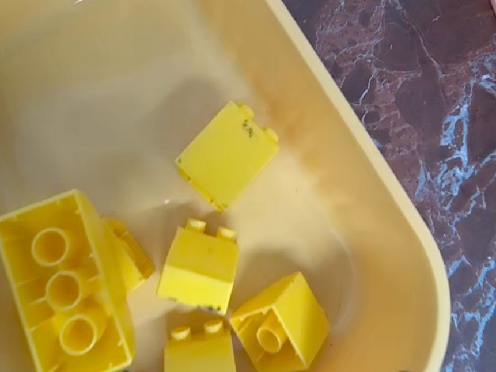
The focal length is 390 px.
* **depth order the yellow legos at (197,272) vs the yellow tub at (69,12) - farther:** The yellow tub
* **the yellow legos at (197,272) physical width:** 3.1 centimeters
